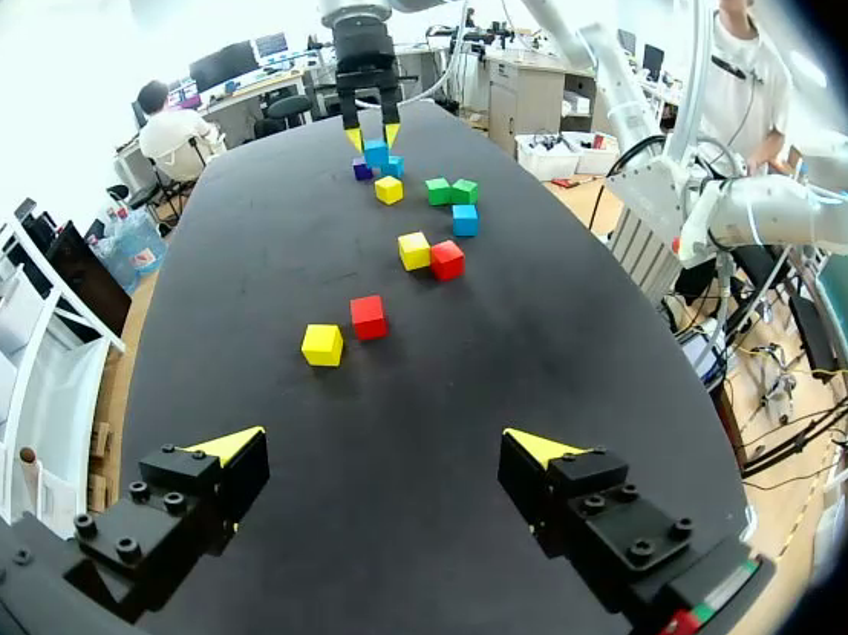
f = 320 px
The range from the camera to the green cube @ 440,193 is 44 cm.
The width of the yellow cube @ 325,340 is 4 cm.
The yellow cube @ 325,340 is at a depth of 30 cm.
